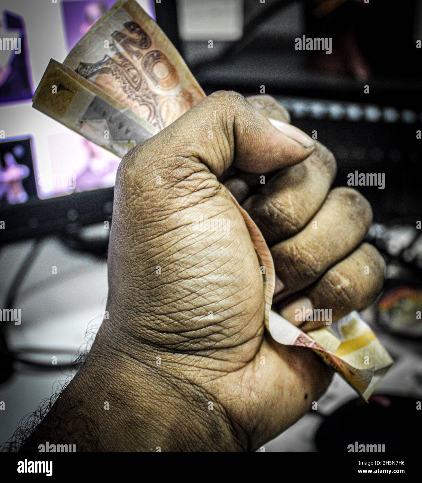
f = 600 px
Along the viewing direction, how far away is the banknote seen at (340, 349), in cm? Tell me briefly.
Close to 24.5 centimeters.
